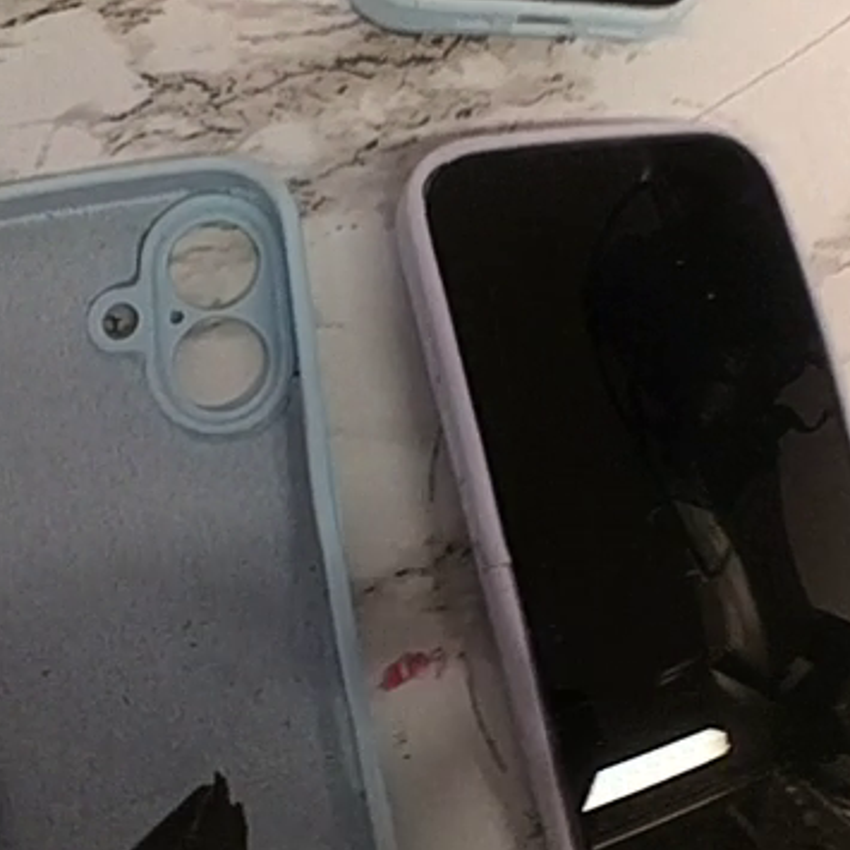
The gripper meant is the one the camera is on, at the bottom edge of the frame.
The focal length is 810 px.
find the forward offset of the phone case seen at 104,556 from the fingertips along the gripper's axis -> 3.7 cm
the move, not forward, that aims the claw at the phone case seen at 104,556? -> Left by 6.5 cm; up by 1.5 cm
